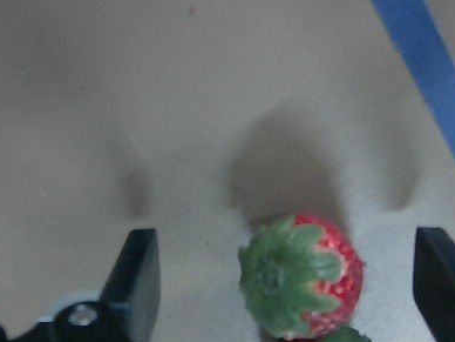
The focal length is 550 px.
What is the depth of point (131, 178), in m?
0.144
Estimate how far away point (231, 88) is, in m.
0.131
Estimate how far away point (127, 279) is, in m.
0.123
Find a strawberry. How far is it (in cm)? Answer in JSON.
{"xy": [303, 270], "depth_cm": 13.1}
